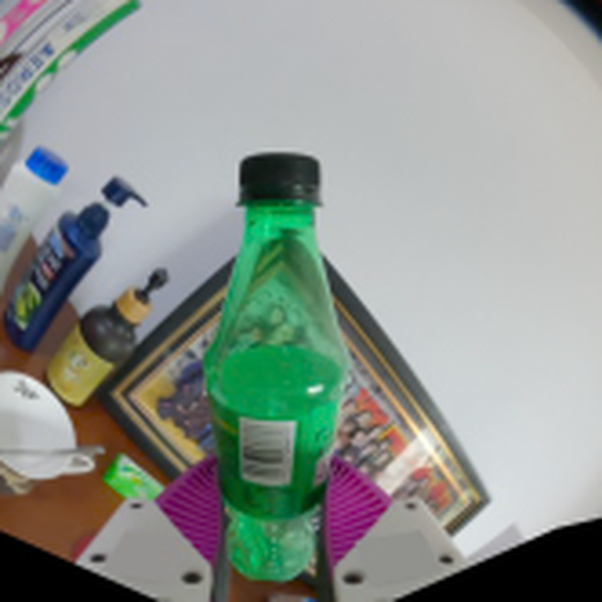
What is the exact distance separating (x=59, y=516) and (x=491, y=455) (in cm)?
70.9

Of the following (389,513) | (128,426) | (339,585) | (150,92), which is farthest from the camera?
(150,92)

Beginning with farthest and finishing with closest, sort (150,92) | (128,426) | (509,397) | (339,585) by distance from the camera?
(509,397)
(150,92)
(128,426)
(339,585)

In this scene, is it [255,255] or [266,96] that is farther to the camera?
[266,96]

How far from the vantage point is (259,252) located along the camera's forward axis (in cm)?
9.5

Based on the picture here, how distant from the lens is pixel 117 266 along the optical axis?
1.442ft

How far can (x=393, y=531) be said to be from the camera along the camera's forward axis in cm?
7.7

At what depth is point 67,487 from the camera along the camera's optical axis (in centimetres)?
21.5

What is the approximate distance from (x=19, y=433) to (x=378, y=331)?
0.42m

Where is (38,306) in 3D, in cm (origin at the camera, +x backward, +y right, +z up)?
(-26.4, -29.3, 0.3)

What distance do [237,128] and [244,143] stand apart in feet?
0.10

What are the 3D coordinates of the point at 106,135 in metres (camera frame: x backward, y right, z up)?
(-0.422, -0.329, 0.303)

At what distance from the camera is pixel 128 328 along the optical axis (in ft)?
0.99

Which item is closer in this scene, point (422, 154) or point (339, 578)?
point (339, 578)

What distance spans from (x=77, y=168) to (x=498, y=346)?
810mm

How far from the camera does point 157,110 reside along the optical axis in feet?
1.40

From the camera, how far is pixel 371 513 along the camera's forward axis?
0.09m

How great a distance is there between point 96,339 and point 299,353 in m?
0.28

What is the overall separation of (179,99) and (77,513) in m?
0.60

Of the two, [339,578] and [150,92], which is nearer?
[339,578]

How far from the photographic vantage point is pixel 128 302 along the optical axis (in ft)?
0.96

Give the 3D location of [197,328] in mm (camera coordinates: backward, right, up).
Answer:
(-380, -128, -32)

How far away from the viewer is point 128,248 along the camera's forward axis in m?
0.44
